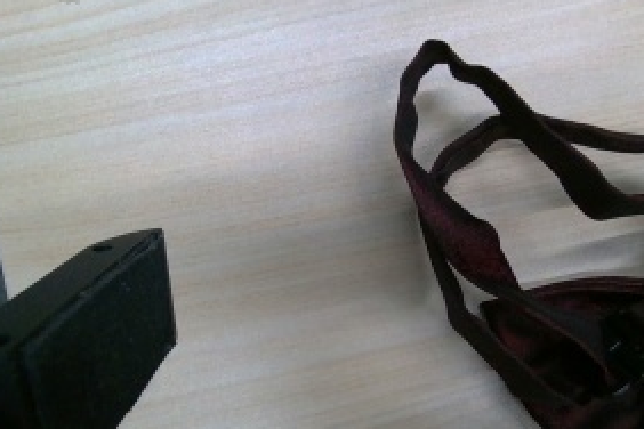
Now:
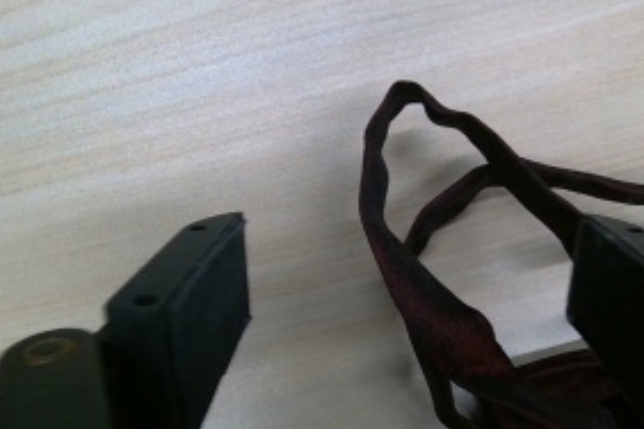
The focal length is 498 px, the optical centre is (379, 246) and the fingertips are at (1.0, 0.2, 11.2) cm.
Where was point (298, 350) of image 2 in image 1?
[332, 267]
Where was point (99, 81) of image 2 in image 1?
[185, 38]
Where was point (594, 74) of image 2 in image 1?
[596, 50]
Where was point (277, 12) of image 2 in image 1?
out of view
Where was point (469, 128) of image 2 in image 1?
[487, 85]
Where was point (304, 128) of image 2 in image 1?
[348, 83]
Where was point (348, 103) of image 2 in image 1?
[385, 65]
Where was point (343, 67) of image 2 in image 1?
[383, 35]
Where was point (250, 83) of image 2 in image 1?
[305, 45]
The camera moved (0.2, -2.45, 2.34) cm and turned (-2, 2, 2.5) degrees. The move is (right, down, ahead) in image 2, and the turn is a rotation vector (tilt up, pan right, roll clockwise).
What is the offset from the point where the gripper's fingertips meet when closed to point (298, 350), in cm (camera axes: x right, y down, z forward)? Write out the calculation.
Same point in image 1: (332, 267)
Lens distortion: small
With the camera's turn undone = (332, 267) rotated by (2, -2, -2.5) degrees = (315, 252)
Shift in y = 252 - 350 = -98 px
Pixels from centre = 252 - 246 = 6 px
Depth = (focal length * move down - pixels from centre * move ahead) / shift = (498 * (-2.45) - 6 * 2.34) / (-98) = (-1220.1 - 14.04) / (-98) = -1234.14 / (-98) = 12.6 cm
Right of the camera = (x - centre x) * depth / focal length = (298 - 379) * 12.6 / 498 = -2.0 cm
Down from the camera = (y - centre y) * depth / focal length = (350 - 246) * 12.6 / 498 = 2.6 cm
Offset = (right, down, depth) - fingertips = (-2.0, 2.6, 12.6) - (1.0, 0.2, 11.2) = (-3.0, 2.4, 1.4) cm
Between the fingers? no
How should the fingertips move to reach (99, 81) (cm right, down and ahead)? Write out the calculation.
Same point in image 1: (185, 38)
Lens distortion: small
With the camera's turn undone = (185, 38) rotated by (2, -2, -2.5) degrees = (152, 23)
Shift in y = 23 - 81 = -58 px
Pixels from centre = 23 - 246 = -223 px
Depth = (focal length * move down - pixels from centre * move ahead) / shift = (498 * (-2.45) - (-223) * 2.34) / (-58) = (-1220.1 - (-521.82)) / (-58) = -698.28 / (-58) = 12.0 cm
Right of the camera = (x - centre x) * depth / focal length = (99 - 379) * 12.0 / 498 = -6.7 cm
Down from the camera = (y - centre y) * depth / focal length = (81 - 246) * 12.0 / 498 = -4.0 cm
Offset = (right, down, depth) - fingertips = (-6.7, -4.0, 12.0) - (1.0, 0.2, 11.2) = (-7.7, -4.2, 0.8) cm
Between the fingers? no
